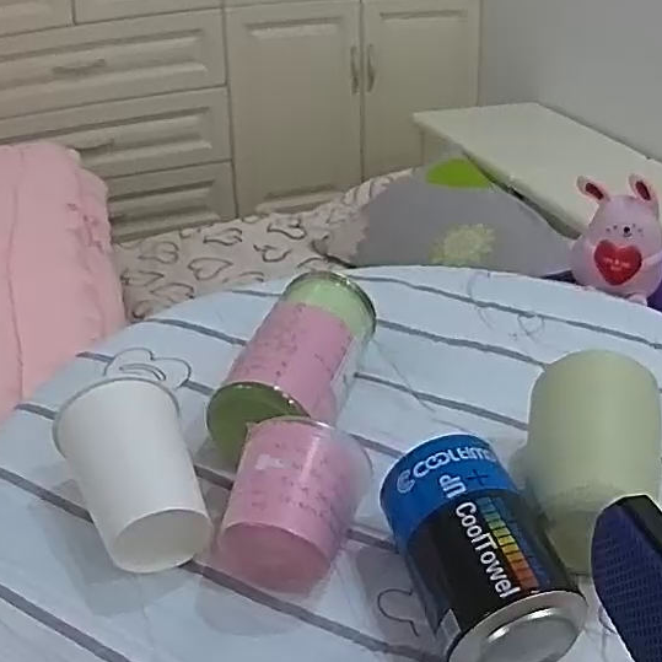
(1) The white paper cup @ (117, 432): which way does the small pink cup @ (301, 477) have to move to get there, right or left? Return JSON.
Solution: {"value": "left"}
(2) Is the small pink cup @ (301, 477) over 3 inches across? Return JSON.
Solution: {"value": false}
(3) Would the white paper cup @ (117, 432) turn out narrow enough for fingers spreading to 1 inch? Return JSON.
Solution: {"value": false}
